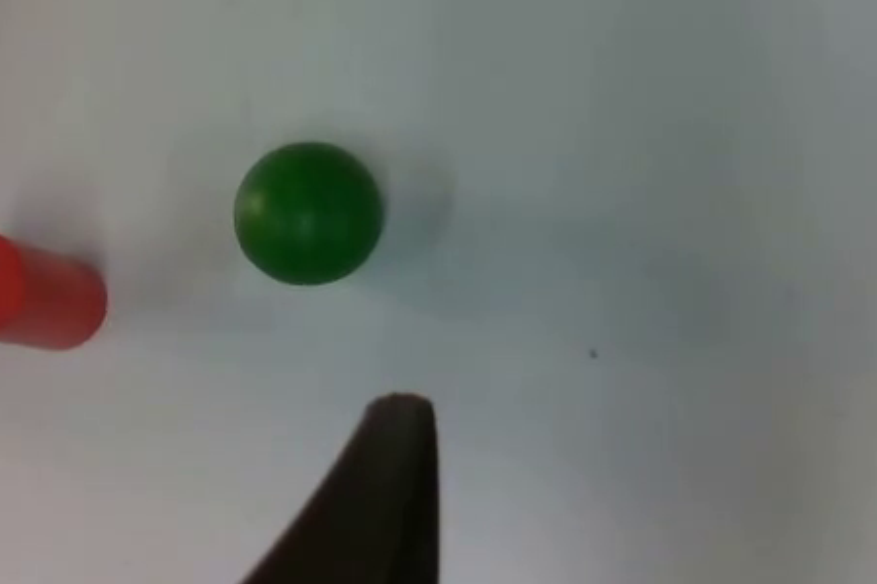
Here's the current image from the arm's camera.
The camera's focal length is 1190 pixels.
> To end up at the cylinder, should the green ball be nudged left or right?
left
> Is the green ball less broad than 2.2 inches?
yes
